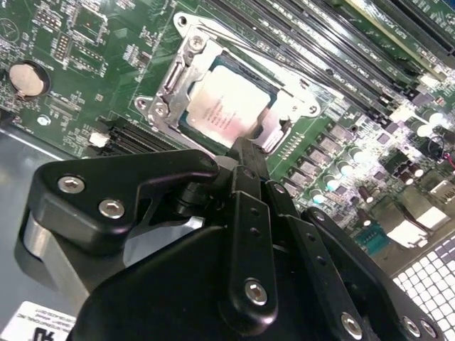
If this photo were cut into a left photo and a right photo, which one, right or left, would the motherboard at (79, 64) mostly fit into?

Left.

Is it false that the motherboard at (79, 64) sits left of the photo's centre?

No.

